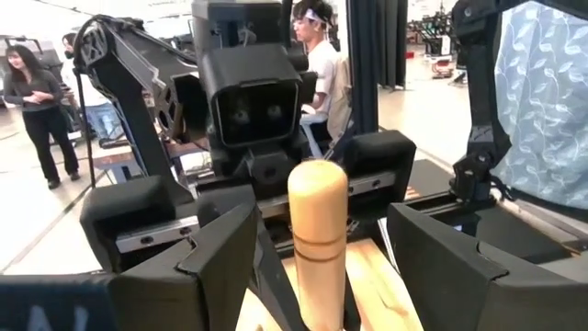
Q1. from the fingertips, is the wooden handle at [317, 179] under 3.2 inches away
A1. yes

